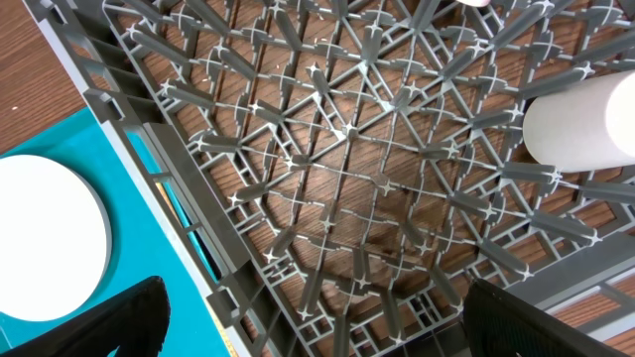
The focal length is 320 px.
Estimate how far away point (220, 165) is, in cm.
34.4
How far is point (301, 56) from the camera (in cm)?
32.5
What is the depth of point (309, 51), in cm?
31.9
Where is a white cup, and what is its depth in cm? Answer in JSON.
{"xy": [585, 118], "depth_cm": 21.6}
